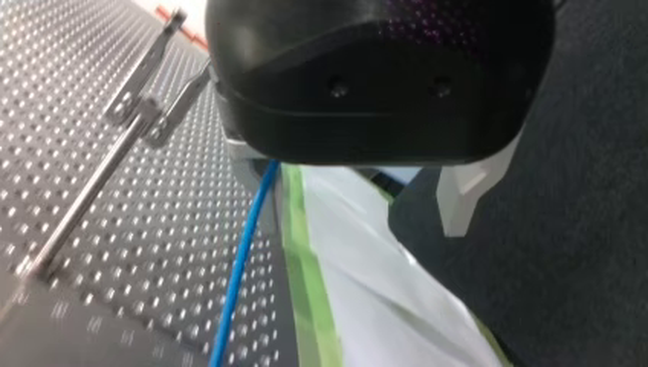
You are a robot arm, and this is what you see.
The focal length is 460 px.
The spot at pixel column 350, row 176 and the spot at pixel column 92, row 260: which one is nearer to the camera? Answer: The spot at pixel column 92, row 260
Tell me the distance between the spot at pixel column 141, row 326 and the spot at pixel column 350, row 176. Answer: 674 mm
What's the camera depth reading for the spot at pixel column 141, row 326? Answer: 284 mm
What is the direct line distance between the spot at pixel column 385, row 196 and the spot at pixel column 92, row 260? Answer: 771 mm
What's the range from the camera to the spot at pixel column 104, row 211? Answer: 339 mm
Any idea how far the spot at pixel column 104, row 211 is from the spot at pixel column 358, row 173? Answer: 686 mm
Along the viewing direction, how far away is the spot at pixel column 385, row 196? Answer: 1016 mm
Does the spot at pixel column 607, row 274 or the spot at pixel column 358, row 173 sit farther from the camera? Answer: The spot at pixel column 358, row 173
